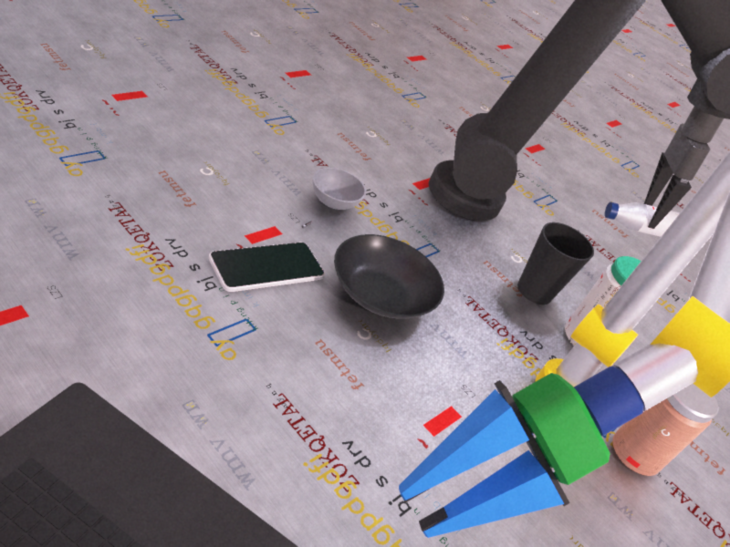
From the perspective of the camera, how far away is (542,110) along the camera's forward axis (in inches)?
45.53

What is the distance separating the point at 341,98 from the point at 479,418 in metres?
1.003

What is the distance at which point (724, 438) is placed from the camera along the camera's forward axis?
1.061 metres

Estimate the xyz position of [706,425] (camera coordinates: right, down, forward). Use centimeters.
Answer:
(42.4, 18.8, 88.3)

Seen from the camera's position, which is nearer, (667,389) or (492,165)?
(667,389)

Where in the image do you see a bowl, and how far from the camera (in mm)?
(388,276), 1077 mm

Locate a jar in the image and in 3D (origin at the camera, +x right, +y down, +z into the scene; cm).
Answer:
[664, 430], at (37.6, 19.7, 89.3)

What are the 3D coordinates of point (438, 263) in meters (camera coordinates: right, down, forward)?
(0.118, -0.015, 1.148)

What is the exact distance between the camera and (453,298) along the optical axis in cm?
109.5

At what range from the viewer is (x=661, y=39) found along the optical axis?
8.364 feet

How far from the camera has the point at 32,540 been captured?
2.082ft

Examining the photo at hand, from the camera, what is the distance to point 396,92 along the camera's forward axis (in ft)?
5.092

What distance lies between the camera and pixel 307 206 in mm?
1147

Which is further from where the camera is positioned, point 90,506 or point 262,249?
point 262,249

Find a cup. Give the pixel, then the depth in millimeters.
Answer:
(553, 263), 1092 millimeters

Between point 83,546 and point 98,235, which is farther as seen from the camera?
point 98,235

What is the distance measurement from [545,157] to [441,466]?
1.116 metres

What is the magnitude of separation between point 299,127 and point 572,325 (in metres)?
0.604

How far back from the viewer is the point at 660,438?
2.954 feet

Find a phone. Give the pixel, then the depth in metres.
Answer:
(265,266), 0.999 metres

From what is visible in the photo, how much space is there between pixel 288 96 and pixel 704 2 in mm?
736
